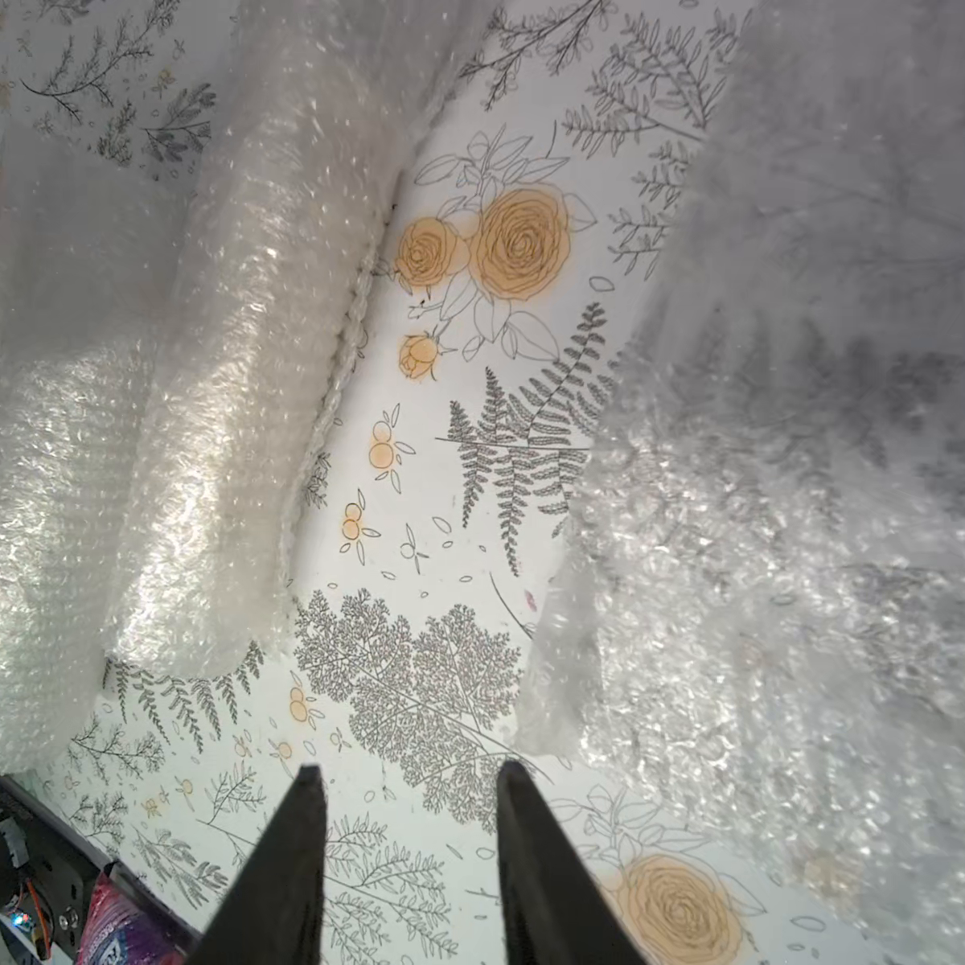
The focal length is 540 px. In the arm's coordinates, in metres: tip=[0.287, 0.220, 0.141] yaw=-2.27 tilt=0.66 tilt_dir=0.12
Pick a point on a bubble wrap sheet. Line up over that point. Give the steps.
Bubble wrap sheet: at (855, 634)
Where the gripper would land: (573, 620)
Offset right in the image ≈ 0.084 m
Offset up in the image ≈ 0.008 m (measured parallel to the ground, though from here the point appears below the landing spot)
Image right, in the arm's axes = (cos(yaw), sin(yaw)) = (cos(-2.27), sin(-2.27)) = (-0.644, -0.765)
Image up, in the arm's axes = (-sin(yaw), cos(yaw)) = (0.765, -0.644)
Move = offset right · image right + offset up · image up = 0.084 · (-0.644, -0.765) + 0.008 · (0.765, -0.644) = (-0.048, -0.069) m
New position = tip + move = (0.287, 0.220) + (-0.048, -0.069) = (0.239, 0.151) m
Distance to move = √((-0.048)² + (-0.069)²) = 0.084 m
Lined up before moving (within 0.02 m)? 0.084 ≥ 0.02, so no
